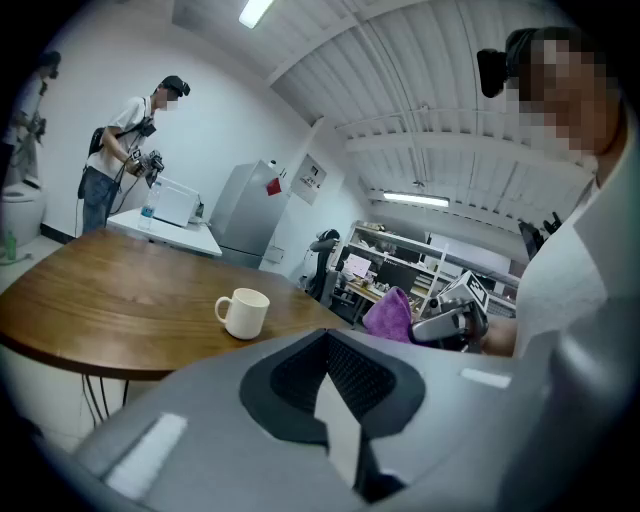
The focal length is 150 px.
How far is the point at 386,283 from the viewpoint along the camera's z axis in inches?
97.14

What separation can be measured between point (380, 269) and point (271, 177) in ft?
7.30

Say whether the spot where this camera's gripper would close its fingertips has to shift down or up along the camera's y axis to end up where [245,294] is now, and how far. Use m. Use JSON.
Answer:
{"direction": "down", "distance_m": 0.045}

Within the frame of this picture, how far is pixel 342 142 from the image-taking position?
2445 millimetres

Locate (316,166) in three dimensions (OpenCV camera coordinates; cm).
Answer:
(-10.9, -143.7, 222.9)

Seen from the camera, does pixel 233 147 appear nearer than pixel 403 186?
Yes

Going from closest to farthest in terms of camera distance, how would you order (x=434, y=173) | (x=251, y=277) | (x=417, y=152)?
(x=251, y=277)
(x=417, y=152)
(x=434, y=173)

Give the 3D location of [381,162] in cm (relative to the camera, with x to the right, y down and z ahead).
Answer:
(114.1, -182.3, 258.0)

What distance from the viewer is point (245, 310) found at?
0.29m

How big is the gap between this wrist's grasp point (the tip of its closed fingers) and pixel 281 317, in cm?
44.9

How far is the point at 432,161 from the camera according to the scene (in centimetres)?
193.4

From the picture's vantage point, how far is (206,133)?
3.920 ft

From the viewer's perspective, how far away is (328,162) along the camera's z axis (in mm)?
2373

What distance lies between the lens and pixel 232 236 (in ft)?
4.26

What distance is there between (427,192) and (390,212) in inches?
46.85

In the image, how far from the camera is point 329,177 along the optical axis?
251.6cm

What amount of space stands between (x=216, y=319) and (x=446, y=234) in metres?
4.37

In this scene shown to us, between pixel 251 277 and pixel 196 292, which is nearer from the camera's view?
pixel 196 292

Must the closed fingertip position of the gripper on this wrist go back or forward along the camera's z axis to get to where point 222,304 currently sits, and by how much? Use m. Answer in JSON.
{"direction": "forward", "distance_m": 0.286}

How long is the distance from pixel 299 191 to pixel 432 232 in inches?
134.31

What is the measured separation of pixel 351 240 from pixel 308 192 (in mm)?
1758

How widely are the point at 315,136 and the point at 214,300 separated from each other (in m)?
2.59

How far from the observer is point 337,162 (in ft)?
8.31

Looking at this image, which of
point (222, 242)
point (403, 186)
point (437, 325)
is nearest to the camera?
point (437, 325)

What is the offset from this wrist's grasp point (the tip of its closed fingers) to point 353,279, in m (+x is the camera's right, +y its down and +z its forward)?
(0.526, 0.376, 2.502)

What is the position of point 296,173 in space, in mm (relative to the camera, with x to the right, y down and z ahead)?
(-390, -1195, 2026)

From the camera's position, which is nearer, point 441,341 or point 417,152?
point 441,341
